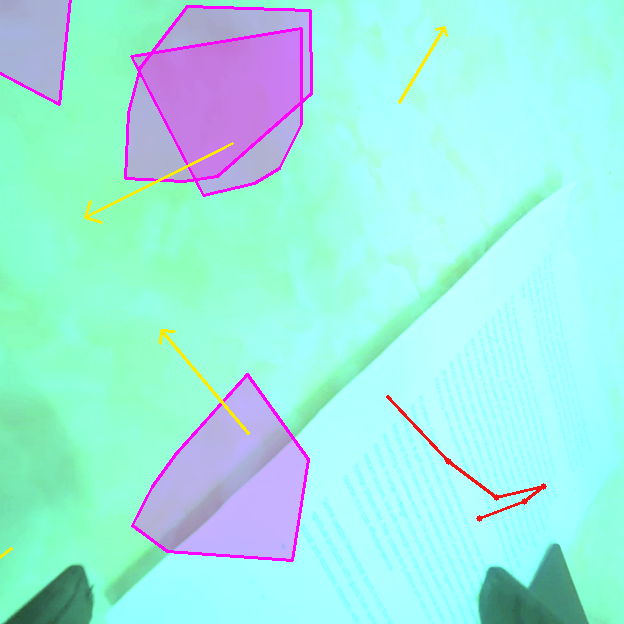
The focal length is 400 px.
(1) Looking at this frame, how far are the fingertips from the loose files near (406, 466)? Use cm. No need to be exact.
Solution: The fingertips are 11 centimeters from the loose files near (406, 466).
